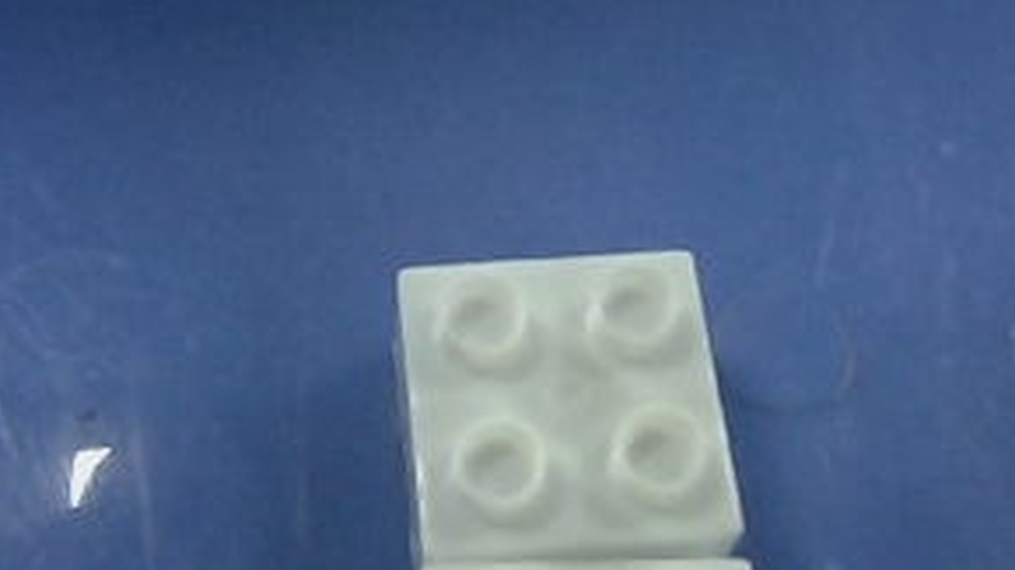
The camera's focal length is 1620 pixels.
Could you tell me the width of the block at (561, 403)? about 31 millimeters
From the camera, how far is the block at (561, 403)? about 163 millimeters
